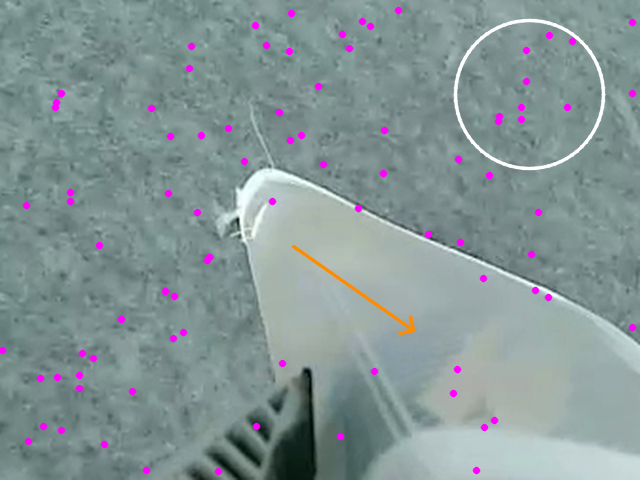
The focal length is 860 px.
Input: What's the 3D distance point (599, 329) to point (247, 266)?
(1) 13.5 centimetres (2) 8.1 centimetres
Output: 1
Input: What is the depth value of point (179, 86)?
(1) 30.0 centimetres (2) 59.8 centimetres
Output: 1
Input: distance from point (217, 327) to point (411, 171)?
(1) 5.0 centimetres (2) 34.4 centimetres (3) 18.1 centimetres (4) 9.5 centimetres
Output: 4
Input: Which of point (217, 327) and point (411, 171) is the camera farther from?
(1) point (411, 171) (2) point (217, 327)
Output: 1
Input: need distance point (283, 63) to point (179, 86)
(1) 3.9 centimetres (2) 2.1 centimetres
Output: 1
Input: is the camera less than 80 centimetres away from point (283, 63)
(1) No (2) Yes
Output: 2
